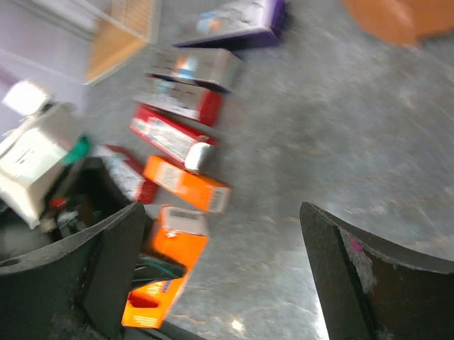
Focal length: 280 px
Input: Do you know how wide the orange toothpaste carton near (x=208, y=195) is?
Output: Approximately 3.9 cm
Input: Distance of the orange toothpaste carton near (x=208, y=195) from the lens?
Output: Approximately 36.3 cm
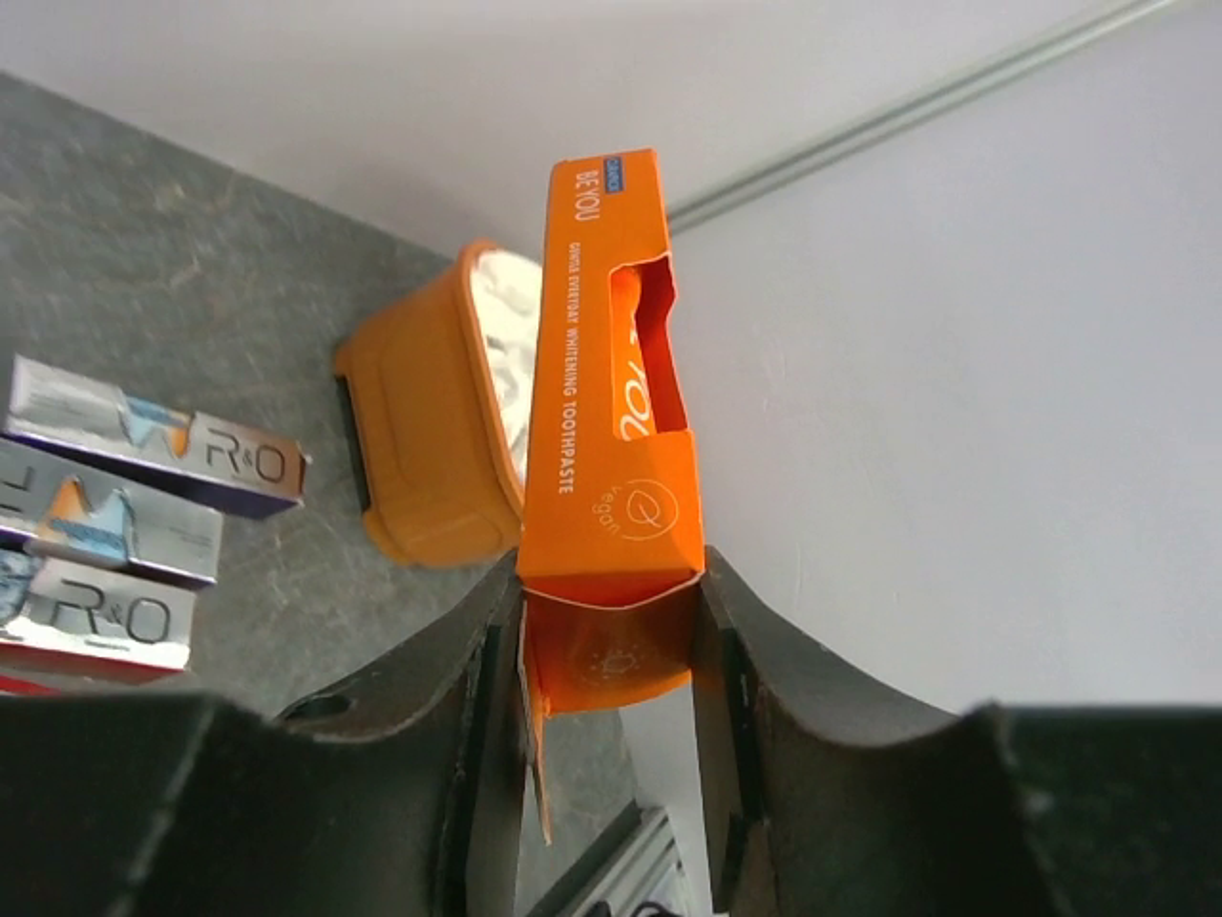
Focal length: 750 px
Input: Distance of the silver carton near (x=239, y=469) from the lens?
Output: Approximately 50.2 cm
